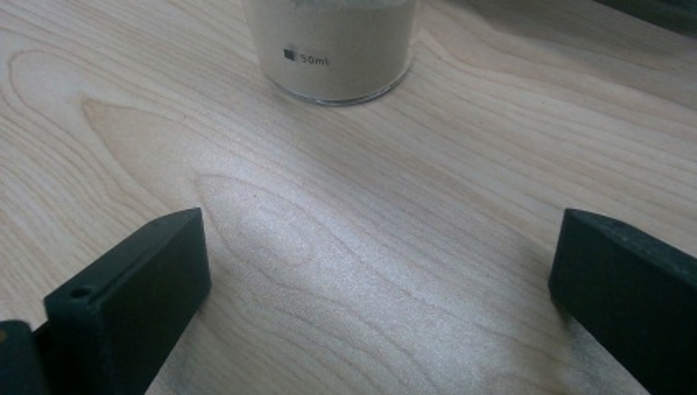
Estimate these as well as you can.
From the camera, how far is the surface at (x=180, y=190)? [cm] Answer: 10.9 centimetres.
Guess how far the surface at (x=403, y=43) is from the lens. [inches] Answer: 4.5 inches.
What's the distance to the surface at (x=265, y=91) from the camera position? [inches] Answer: 5.0 inches.
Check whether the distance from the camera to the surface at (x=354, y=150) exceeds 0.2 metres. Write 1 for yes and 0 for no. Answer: 0
